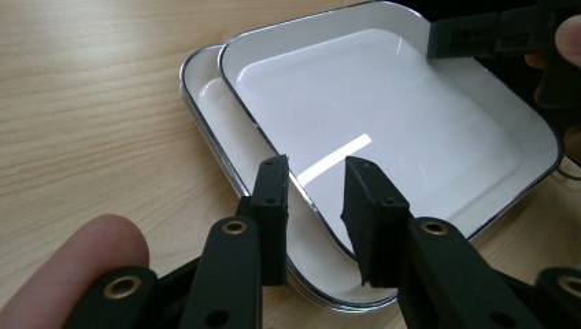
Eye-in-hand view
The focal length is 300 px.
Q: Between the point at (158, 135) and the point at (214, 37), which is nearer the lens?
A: The point at (158, 135)
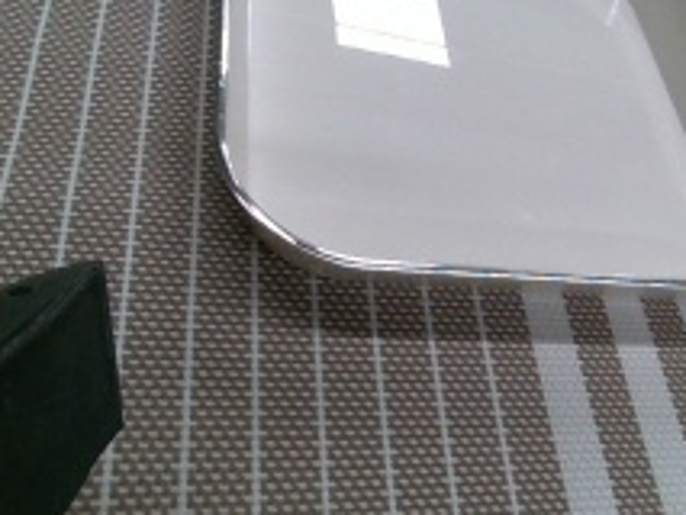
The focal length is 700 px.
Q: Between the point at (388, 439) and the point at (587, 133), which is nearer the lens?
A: The point at (388, 439)
